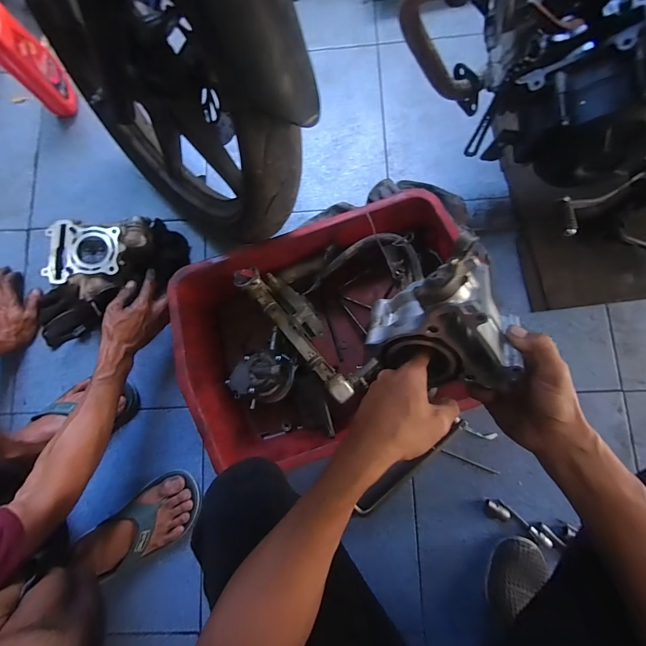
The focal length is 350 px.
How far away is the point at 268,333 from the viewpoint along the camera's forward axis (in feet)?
2.356

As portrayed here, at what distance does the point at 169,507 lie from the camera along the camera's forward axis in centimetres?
65.7

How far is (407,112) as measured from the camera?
2.609 feet

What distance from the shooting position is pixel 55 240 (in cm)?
65.4

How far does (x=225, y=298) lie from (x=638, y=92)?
0.625m

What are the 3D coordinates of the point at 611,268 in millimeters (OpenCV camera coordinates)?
(557, -106, 679)

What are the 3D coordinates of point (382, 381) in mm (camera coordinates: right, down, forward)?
(59, 57, 346)

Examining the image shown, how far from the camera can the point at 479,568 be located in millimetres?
629

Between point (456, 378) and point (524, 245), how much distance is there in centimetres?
49.0

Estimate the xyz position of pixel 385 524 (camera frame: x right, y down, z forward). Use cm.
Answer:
(11.4, 37.0, 64.6)

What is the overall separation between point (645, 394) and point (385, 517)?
53.1cm

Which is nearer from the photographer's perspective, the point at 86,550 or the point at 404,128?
the point at 86,550

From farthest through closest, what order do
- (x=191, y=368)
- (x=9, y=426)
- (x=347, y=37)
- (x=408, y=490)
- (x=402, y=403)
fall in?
1. (x=347, y=37)
2. (x=9, y=426)
3. (x=408, y=490)
4. (x=191, y=368)
5. (x=402, y=403)

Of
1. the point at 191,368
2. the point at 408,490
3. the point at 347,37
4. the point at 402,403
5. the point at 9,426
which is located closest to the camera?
the point at 402,403

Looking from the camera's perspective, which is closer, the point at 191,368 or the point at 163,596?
the point at 191,368

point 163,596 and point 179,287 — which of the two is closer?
point 179,287

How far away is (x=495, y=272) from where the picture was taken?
723mm

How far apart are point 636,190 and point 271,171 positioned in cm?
64.1

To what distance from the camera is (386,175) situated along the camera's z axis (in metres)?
0.763

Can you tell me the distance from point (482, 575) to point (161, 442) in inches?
25.49

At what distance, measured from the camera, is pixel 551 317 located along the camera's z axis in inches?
26.92

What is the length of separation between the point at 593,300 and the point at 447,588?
0.602 m

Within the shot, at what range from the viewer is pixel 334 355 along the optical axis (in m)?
0.702
